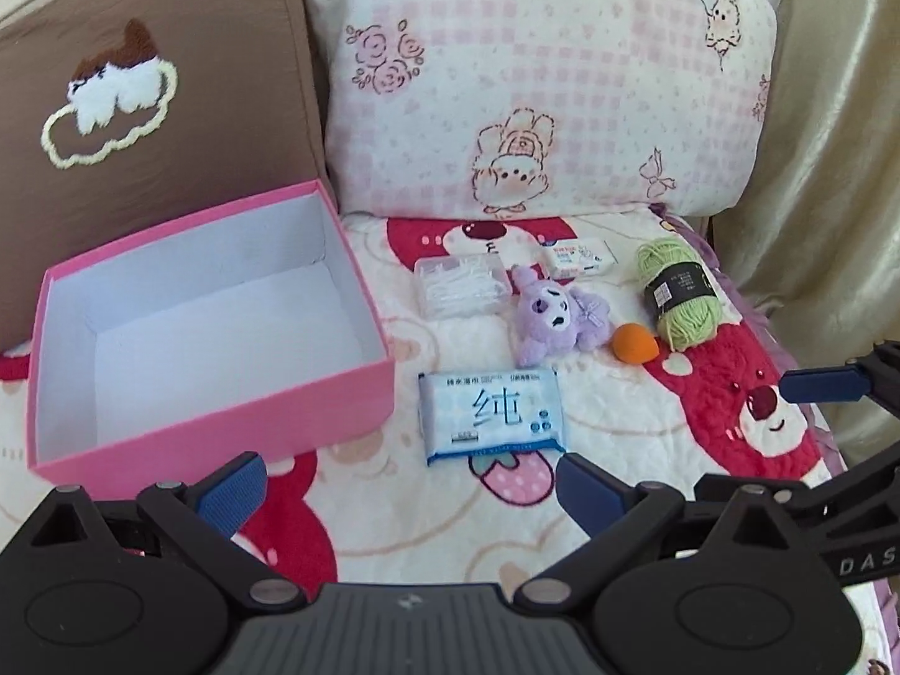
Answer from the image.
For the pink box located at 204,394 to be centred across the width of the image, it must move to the right.
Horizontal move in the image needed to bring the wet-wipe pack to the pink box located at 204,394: left.
